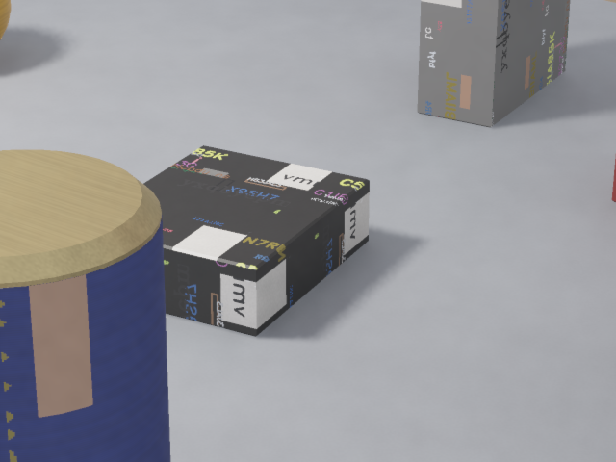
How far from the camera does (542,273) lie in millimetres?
610

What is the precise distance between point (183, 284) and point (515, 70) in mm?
243

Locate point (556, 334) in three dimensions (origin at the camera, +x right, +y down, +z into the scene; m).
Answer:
(0.084, 0.035, 0.568)

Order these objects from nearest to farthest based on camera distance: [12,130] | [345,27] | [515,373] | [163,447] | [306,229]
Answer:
1. [163,447]
2. [515,373]
3. [306,229]
4. [12,130]
5. [345,27]

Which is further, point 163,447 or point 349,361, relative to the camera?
point 349,361

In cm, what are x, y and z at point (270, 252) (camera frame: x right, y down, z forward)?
(-1.2, 0.7, 56.5)

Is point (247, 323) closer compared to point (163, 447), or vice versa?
point (163, 447)

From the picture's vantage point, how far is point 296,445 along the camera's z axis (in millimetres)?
504

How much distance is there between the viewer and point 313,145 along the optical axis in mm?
723

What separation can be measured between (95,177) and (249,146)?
0.346 meters

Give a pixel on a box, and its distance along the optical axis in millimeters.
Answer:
(252,235), 577 millimeters

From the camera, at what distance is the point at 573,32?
2.843 feet

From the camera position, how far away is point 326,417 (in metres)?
0.519

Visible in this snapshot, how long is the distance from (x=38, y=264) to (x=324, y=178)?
0.953 feet

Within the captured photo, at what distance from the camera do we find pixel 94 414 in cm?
35.7

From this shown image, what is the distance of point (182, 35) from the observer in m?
0.860

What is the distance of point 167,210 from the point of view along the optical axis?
1.955 feet

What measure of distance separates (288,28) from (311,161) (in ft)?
0.592
